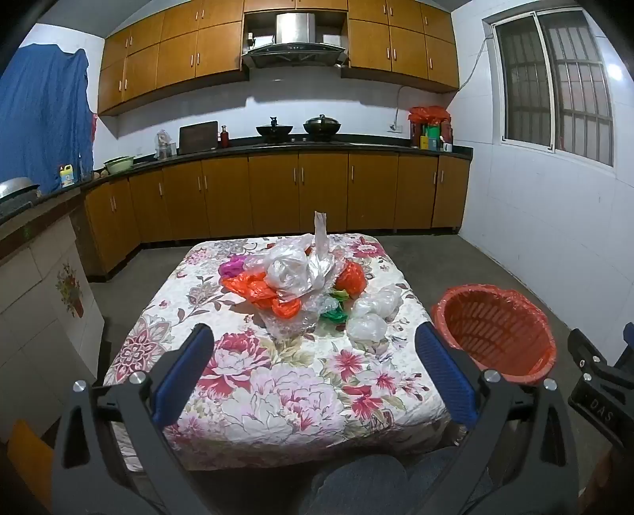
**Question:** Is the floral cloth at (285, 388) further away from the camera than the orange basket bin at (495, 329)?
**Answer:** nope

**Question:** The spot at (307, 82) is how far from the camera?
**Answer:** 188.0 cm

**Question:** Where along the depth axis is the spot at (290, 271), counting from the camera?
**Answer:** 39.2 cm

